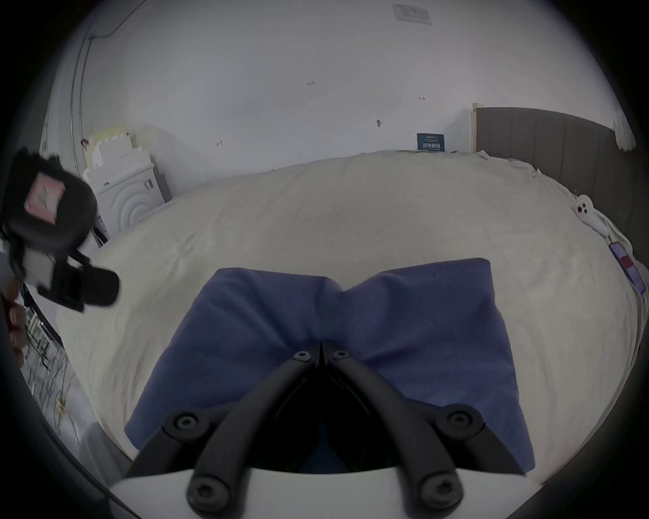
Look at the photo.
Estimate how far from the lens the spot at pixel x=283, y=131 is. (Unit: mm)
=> about 932 mm
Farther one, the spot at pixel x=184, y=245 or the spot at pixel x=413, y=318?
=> the spot at pixel x=184, y=245
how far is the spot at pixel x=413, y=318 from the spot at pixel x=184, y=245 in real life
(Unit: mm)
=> about 378 mm
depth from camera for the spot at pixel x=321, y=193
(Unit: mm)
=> about 379 mm
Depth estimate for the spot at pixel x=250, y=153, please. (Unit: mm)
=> about 1015 mm
